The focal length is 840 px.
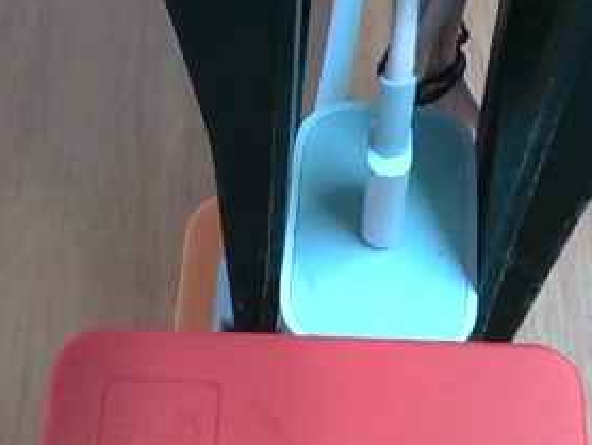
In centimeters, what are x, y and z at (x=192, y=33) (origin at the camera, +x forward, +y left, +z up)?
(9.8, 1.2, 2.1)

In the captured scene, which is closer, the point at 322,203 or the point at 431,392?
the point at 431,392

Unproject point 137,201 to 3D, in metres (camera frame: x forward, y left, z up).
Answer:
(0.208, 0.039, 0.005)

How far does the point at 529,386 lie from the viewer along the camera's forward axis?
8.7 cm

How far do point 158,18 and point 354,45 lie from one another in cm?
5.9

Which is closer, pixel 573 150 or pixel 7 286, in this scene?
pixel 573 150

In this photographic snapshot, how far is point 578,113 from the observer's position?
99mm

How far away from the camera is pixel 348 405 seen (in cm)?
8.7

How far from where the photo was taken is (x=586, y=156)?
0.333ft

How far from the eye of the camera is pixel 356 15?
21.2cm

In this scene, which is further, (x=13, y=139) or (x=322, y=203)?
(x=13, y=139)

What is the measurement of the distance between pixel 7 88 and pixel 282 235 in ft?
0.458

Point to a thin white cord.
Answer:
(382, 141)

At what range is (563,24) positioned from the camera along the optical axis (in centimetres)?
9.8

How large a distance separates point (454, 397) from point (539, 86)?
0.040 m

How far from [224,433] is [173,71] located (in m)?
0.156

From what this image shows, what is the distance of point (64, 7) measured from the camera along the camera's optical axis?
0.238 meters

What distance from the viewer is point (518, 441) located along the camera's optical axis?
8.5 cm
